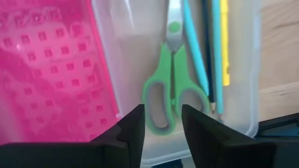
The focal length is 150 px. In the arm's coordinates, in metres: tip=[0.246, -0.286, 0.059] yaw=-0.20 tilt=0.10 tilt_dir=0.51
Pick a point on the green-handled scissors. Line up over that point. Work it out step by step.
Green-handled scissors: at (181, 74)
Spot straight below the gripper: (155, 86)
Offset right in the image ≈ 0.025 m
Offset up in the image ≈ 0.016 m
Image right, in the arm's axes = (cos(yaw), sin(yaw)) = (cos(-0.20), sin(-0.20)) = (0.980, -0.199)
Image up, in the arm's axes = (-sin(yaw), cos(yaw)) = (0.199, 0.980)
Move = offset right × image right + offset up × image up = 0.025 × (0.980, -0.199) + 0.016 × (0.199, 0.980) = (0.028, 0.011) m
Target = tip + move = (0.246, -0.286) + (0.028, 0.011) = (0.274, -0.275) m
Length of the move = √(0.028² + 0.011²) = 0.030 m
Lined up before the move (within 0.02 m)? 0.030 ≥ 0.02, so no
